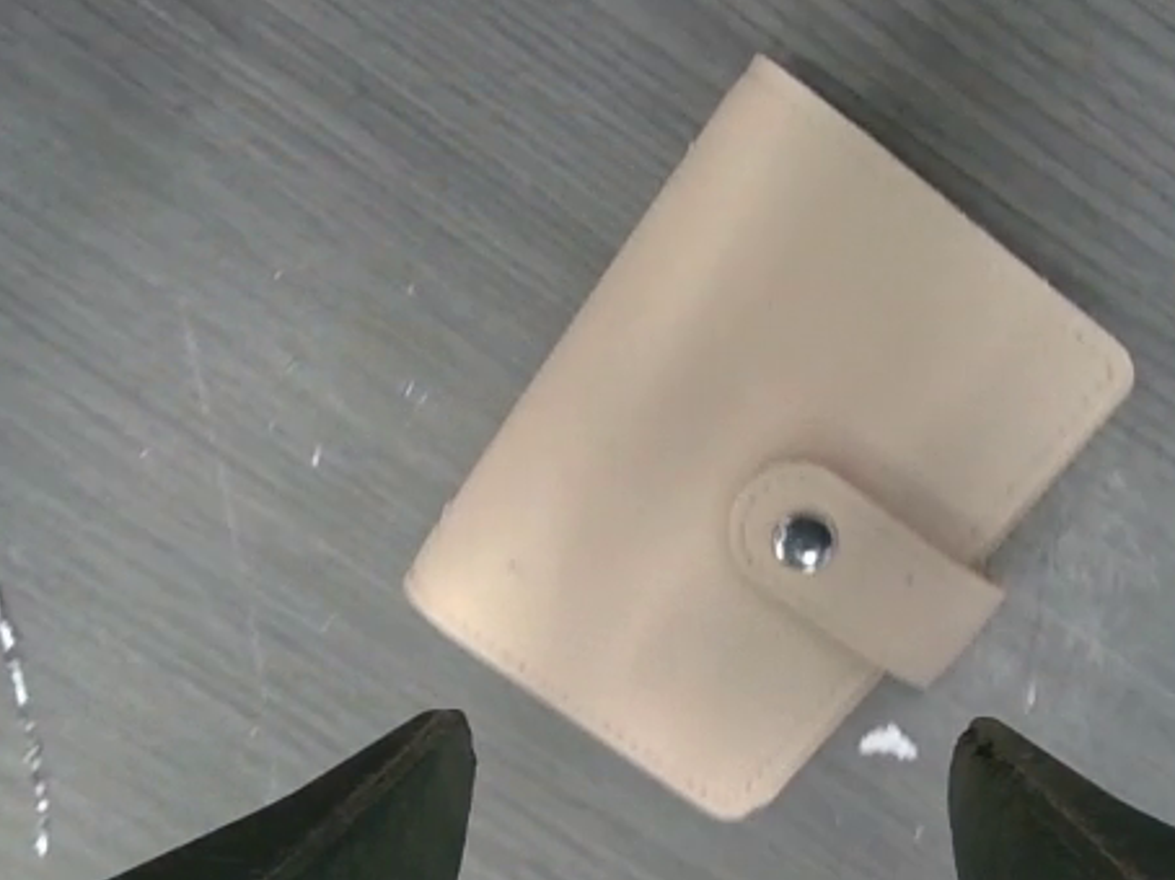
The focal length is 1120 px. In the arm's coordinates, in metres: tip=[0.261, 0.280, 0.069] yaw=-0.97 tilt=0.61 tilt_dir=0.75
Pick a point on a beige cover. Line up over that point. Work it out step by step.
Beige cover: at (816, 358)
Spot straight below the gripper: (729, 650)
Error right in the image ≈ 0.013 m
Error up in the image ≈ 0.048 m
Image right, in the arm's axes = (cos(yaw), sin(yaw)) = (cos(-0.97), sin(-0.97)) = (0.565, -0.825)
Image up, in the arm's axes = (-sin(yaw), cos(yaw)) = (0.825, 0.565)
Move = error right * image right + error up * image up = 0.013 * (0.565, -0.825) + 0.048 * (0.825, 0.565) = (0.047, 0.016) m
Goal = tip + move = (0.261, 0.280) + (0.047, 0.016) = (0.308, 0.296) m
Distance to move = sqrt(0.047^2 + 0.016^2) = 0.050 m
Lined up already (within 0.02 m)? 0.050 >= 0.02, so no
